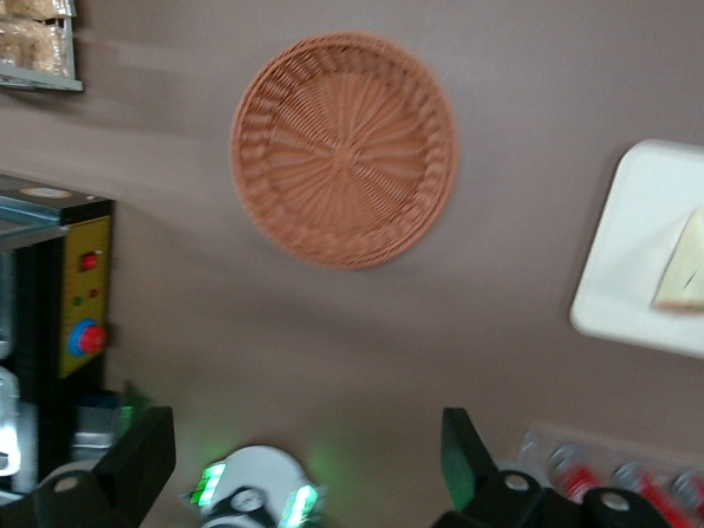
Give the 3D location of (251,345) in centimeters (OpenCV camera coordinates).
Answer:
(-16.2, 13.0, 72.9)

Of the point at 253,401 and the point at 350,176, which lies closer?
the point at 350,176

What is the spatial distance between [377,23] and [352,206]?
23.9 centimetres

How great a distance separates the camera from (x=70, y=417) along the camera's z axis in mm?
708

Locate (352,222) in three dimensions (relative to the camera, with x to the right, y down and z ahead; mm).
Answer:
(0, -58, 650)

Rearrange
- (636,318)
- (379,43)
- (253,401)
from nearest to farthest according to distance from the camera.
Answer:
(379,43) < (636,318) < (253,401)

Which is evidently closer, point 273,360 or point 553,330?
point 553,330

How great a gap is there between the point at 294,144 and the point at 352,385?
0.379 metres

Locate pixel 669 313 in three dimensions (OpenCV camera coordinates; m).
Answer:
(0.447, 0.070, 0.648)

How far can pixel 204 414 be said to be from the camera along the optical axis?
0.769 metres

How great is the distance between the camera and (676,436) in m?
0.692

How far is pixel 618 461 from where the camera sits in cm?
71.1

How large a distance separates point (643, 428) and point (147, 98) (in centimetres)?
88.2

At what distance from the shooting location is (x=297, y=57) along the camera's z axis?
0.573m

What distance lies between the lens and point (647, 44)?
1.878 feet

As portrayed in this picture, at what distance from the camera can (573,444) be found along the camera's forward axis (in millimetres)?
713

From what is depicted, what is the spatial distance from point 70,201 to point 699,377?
3.050ft

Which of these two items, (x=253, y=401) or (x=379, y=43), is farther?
(x=253, y=401)

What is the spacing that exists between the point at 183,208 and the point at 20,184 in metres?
0.235

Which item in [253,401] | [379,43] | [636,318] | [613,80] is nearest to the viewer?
[379,43]

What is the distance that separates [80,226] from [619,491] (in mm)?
682

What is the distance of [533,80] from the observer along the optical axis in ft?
1.952

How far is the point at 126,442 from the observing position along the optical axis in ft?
0.400
